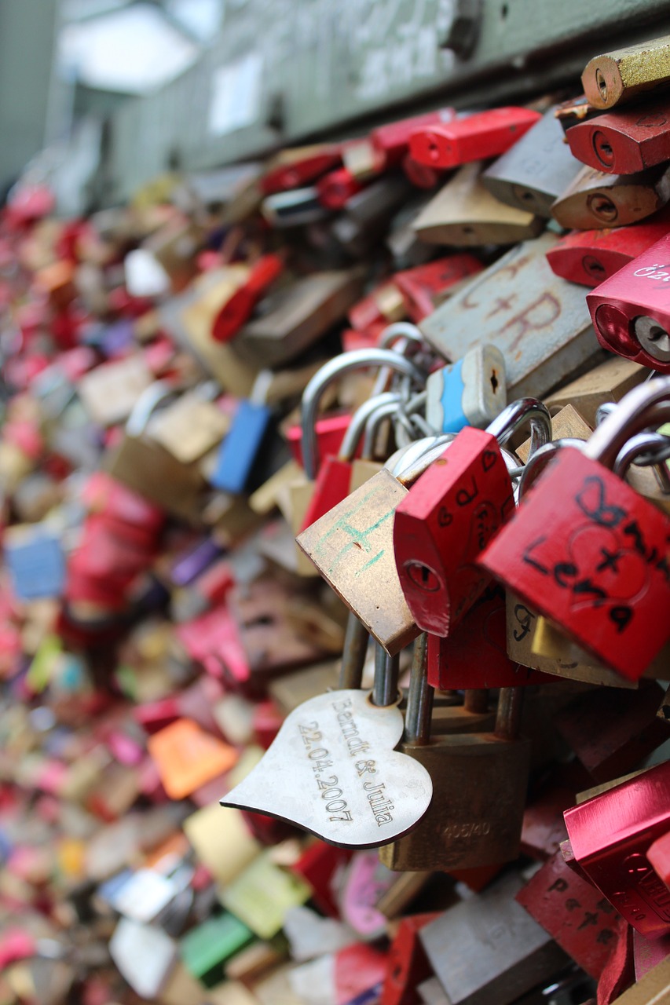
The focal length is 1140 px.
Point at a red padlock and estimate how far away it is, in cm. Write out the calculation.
Location: (458, 519)
Endpoints: (415, 621), (522, 398)
Apparent size = sqrt((522 - 415)^2 + (621 - 398)^2) = 247 px
Actual size ≈ 5.5 cm
Distance from the camera = focal length * actual size / apparent size = 1140 * 5.5 / 247 = 25.4 cm
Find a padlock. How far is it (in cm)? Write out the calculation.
Location: (462, 786)
Endpoints: (423, 635), (464, 867)
Apparent size = sqrt((464 - 423)^2 + (867 - 635)^2) = 236 px
Actual size ≈ 6.3 cm
Distance from the camera = focal length * actual size / apparent size = 1140 * 6.3 / 236 = 30.4 cm
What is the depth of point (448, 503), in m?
0.250
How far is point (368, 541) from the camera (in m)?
0.284
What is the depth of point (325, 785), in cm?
29.1
